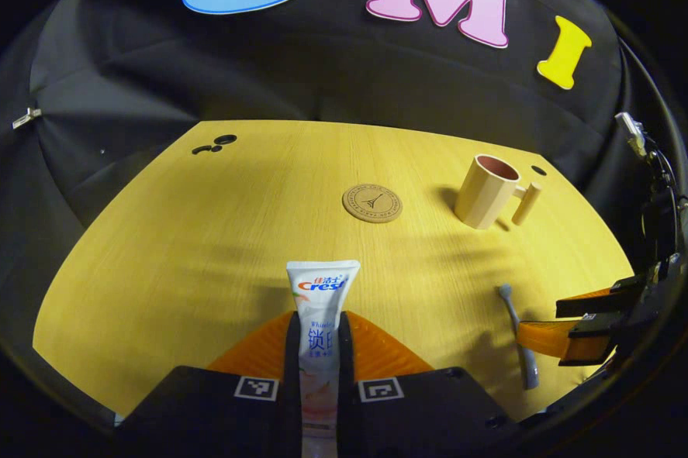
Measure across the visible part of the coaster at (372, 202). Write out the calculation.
True size ≈ 9.0 cm
Edges: (344, 195), (400, 211)
Size in pixels = √((400 - 344)² + (211 - 195)²) = 58 px
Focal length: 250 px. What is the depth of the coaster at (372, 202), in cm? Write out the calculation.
Distance from the camera = focal length · true size / size in pixels = 250 · 9.0 / 58 = 38.8 cm
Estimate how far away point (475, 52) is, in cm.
38.2
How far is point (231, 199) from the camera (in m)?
0.352
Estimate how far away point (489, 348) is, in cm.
18.1
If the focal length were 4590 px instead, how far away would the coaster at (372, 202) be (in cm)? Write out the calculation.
Distance from the camera = focal length · true size / size in pixels = 4590 · 9.0 / 58 = 712.2 cm
